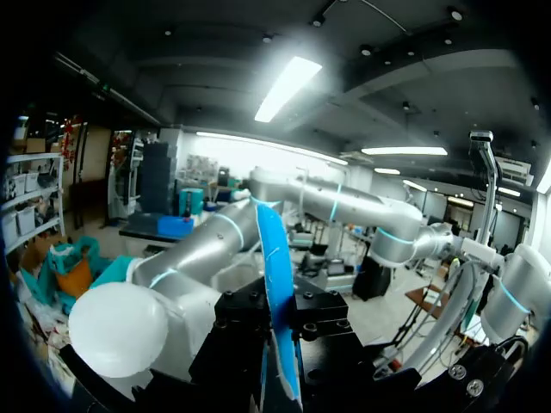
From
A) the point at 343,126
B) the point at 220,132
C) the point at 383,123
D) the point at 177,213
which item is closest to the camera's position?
the point at 177,213

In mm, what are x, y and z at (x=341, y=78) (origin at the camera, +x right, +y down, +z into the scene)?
(935, -2186, 2248)

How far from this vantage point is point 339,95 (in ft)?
8.048

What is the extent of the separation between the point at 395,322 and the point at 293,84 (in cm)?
299.4

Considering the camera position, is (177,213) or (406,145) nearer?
(177,213)

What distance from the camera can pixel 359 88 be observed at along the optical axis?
6.741ft

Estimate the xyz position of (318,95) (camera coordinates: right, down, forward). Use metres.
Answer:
(0.713, -2.393, 3.071)

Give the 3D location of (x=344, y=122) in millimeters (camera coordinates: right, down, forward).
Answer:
(1665, -2475, 4327)

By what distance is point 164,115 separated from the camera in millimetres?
3642

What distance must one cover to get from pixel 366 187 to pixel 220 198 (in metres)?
5.513

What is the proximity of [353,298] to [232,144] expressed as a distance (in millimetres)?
5664

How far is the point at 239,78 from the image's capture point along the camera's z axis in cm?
289.3

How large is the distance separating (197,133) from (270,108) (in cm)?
379.6

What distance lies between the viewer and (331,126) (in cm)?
494.6

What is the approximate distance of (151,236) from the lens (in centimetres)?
117.6

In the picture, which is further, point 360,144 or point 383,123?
point 360,144

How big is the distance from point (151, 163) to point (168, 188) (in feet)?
1.008

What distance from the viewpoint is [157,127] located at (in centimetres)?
432.7

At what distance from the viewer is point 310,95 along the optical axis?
3226 millimetres

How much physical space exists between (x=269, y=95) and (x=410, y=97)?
2.518 m

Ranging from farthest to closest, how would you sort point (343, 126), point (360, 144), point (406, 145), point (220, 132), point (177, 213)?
point (360, 144), point (220, 132), point (343, 126), point (406, 145), point (177, 213)

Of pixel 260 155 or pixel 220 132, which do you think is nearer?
pixel 220 132

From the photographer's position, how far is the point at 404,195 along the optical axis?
6.152 meters
